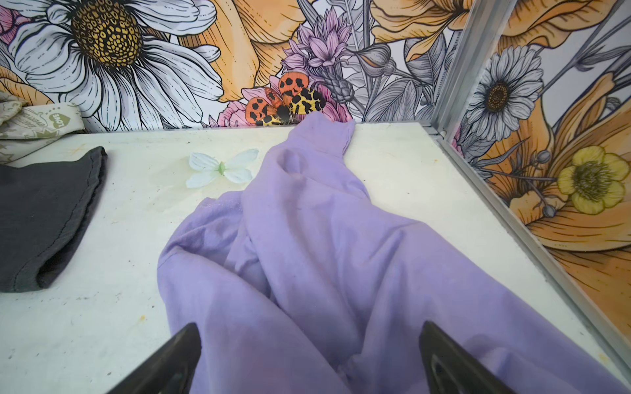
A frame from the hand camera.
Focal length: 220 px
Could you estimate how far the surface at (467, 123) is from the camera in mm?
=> 397
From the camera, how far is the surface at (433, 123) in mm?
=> 440
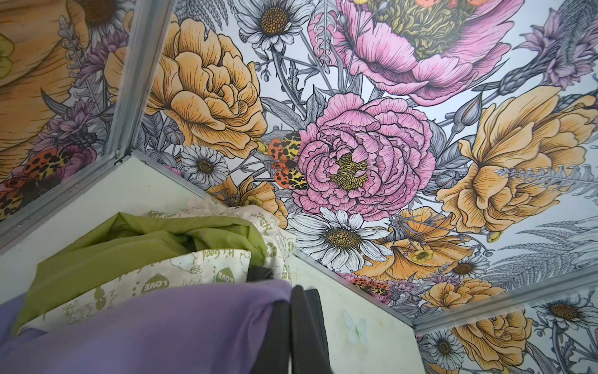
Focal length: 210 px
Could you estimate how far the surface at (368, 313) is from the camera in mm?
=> 716
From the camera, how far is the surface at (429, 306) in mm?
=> 807
